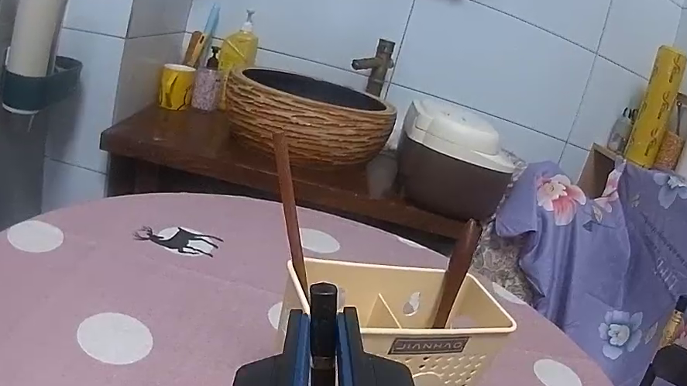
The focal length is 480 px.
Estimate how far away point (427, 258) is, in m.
0.72
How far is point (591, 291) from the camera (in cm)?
93.7
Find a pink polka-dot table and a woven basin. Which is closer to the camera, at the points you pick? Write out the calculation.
Pink polka-dot table: at (74, 303), depth ≈ 40.7 cm
Woven basin: at (310, 116), depth ≈ 88.8 cm
Compare the depths: 40.7 < 88.8
Answer: pink polka-dot table
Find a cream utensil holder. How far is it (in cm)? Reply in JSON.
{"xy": [400, 339], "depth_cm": 25.3}
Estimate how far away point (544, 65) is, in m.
1.26
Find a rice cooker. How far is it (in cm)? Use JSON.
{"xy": [458, 163], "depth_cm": 85.2}
